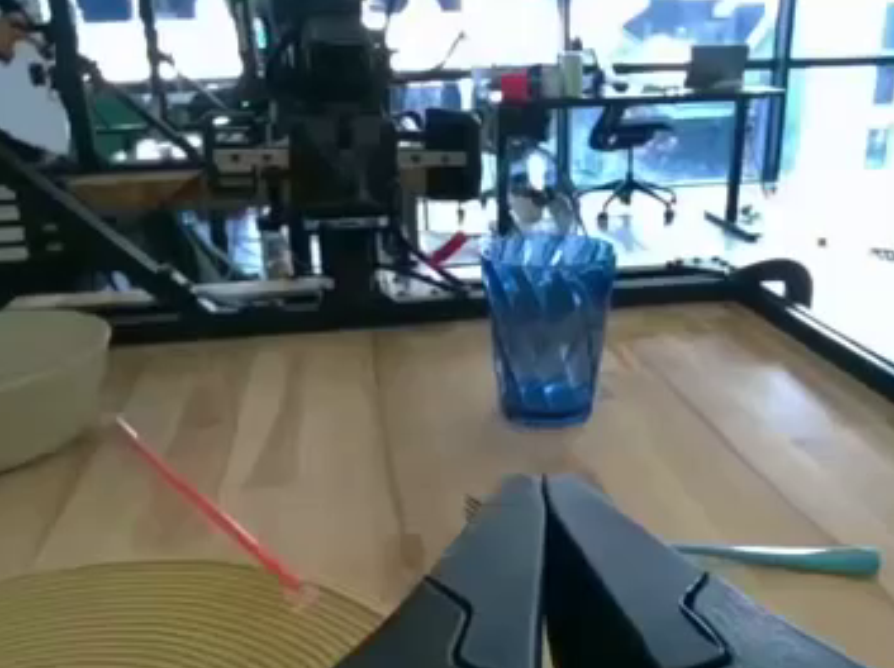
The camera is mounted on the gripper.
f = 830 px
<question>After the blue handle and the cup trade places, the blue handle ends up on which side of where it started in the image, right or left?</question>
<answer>Left</answer>
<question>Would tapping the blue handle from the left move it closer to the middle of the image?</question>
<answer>No</answer>
